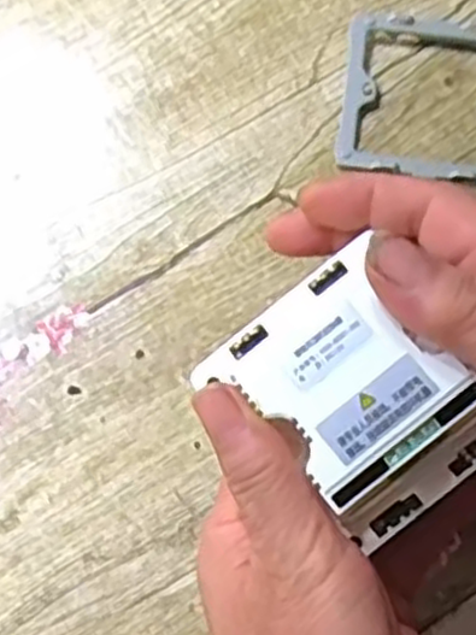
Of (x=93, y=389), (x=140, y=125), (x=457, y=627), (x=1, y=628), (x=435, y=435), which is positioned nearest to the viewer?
(x=435, y=435)

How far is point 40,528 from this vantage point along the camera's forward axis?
0.34m

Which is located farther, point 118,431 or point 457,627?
point 457,627

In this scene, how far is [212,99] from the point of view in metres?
0.41

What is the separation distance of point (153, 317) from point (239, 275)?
43 millimetres

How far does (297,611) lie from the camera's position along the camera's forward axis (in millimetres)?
242

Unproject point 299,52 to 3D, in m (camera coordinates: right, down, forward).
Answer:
(0.030, -0.131, 0.418)

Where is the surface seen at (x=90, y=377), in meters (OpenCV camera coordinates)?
(-0.064, 0.026, 0.361)

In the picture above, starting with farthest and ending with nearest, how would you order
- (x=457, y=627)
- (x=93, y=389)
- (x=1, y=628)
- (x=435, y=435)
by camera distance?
(x=457, y=627), (x=93, y=389), (x=1, y=628), (x=435, y=435)

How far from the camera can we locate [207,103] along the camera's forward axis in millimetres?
408

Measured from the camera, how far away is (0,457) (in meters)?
0.35

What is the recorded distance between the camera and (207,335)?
0.37m

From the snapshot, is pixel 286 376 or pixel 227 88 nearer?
pixel 286 376

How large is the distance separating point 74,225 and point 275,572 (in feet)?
0.66

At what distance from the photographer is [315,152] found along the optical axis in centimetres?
39.8

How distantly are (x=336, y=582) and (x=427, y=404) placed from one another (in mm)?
61

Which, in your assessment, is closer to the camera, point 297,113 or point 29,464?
point 29,464

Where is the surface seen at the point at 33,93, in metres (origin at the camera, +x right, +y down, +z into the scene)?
(-0.101, -0.110, 0.412)

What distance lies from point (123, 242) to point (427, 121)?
0.513 ft

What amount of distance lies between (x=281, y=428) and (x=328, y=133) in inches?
7.29

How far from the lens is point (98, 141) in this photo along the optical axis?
401 mm

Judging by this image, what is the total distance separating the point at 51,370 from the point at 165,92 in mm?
149

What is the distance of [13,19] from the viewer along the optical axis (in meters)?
0.42
